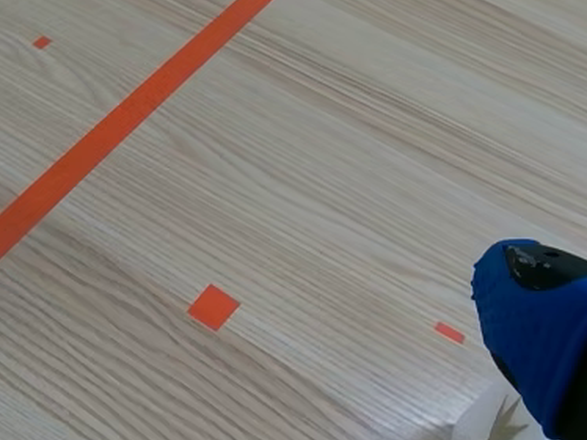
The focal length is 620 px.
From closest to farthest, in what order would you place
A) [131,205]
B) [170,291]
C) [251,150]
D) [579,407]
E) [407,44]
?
[579,407], [170,291], [131,205], [251,150], [407,44]

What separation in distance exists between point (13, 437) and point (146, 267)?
3.98 inches

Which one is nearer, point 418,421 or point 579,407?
point 579,407

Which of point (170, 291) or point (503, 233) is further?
point (503, 233)

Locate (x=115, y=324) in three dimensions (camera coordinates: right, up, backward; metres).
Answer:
(-0.088, -0.051, -0.299)

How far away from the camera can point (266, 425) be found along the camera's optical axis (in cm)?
28.2

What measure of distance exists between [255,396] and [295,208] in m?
0.110

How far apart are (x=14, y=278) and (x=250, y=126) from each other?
160mm

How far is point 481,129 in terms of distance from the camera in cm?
39.7

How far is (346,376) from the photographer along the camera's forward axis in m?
0.299

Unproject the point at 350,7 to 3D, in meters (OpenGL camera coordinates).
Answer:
(0.041, 0.153, -0.449)

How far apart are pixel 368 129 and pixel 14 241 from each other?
215mm

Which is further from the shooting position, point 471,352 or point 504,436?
point 471,352

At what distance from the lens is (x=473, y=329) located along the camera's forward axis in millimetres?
321

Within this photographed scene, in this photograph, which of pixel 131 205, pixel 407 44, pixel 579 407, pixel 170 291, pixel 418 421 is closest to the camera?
pixel 579 407

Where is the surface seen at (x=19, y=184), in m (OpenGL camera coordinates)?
(-0.152, 0.020, -0.336)

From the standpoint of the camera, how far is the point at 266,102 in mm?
390

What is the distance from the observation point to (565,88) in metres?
0.427

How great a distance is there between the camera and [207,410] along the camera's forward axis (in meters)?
0.282

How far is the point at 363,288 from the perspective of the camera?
32.7 cm

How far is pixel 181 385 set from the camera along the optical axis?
28.7 cm

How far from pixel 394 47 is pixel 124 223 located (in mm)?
224

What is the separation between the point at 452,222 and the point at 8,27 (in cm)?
31.0
